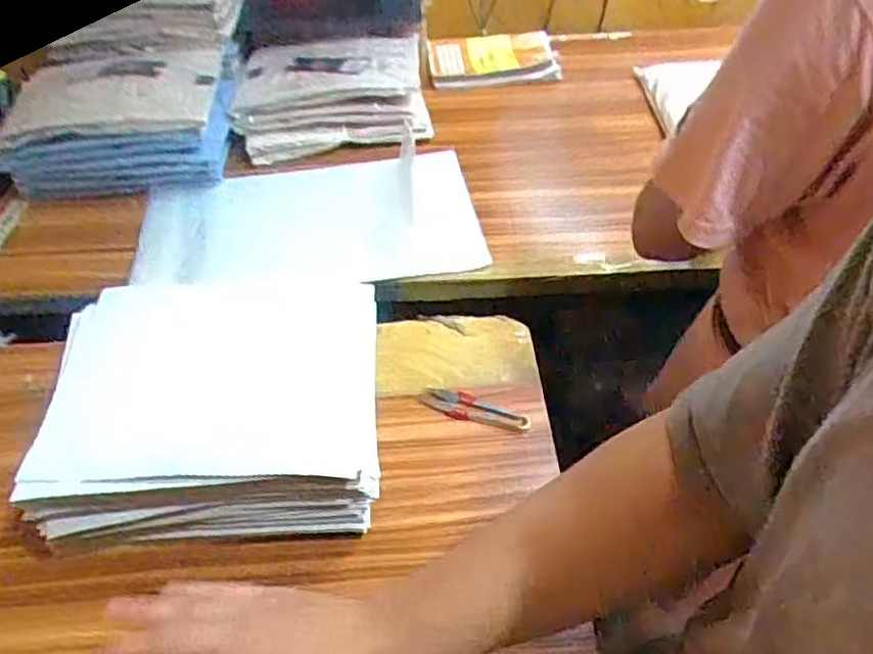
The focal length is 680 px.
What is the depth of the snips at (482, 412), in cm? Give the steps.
Edges: (420, 398), (530, 420)
Physical size ≈ 10.7 cm
Apparent size = √((530 − 420)² + (420 − 398)²) = 112 px
Depth = focal length × physical size ÷ apparent size = 680 × 10.7 ÷ 112 = 65.0 cm
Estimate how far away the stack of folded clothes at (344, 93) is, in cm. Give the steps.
Edges: (230, 112), (420, 81)
Physical size ≈ 26.8 cm
Apparent size = √((420 − 230)² + (112 − 81)²) = 193 px
Depth = focal length × physical size ÷ apparent size = 680 × 26.8 ÷ 193 = 94.4 cm
